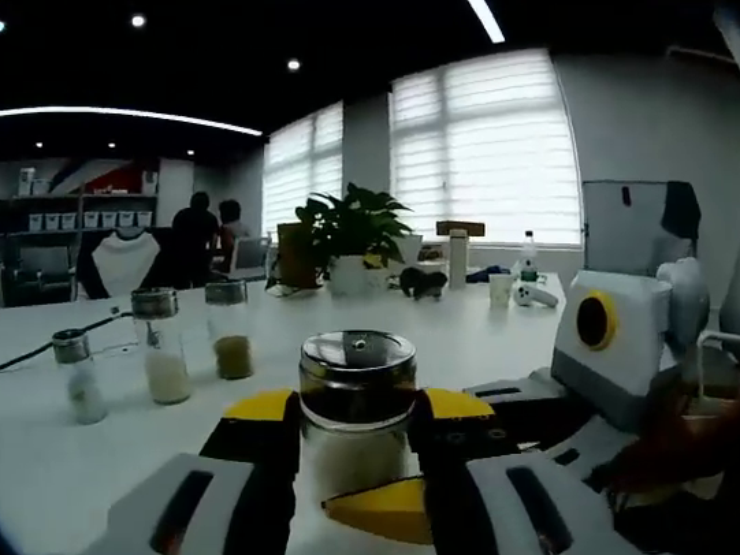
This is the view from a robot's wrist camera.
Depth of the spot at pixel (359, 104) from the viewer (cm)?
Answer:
278.5 cm.
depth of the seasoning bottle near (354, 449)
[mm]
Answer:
It's roughly 87 mm from the lens.
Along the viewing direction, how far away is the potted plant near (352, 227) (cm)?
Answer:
88.7 cm.
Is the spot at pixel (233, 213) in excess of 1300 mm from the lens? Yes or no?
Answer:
yes
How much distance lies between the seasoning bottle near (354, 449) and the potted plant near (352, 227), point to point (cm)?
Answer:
Close to 83.0 cm.
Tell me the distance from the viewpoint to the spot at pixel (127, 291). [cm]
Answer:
That's 79.6 cm.
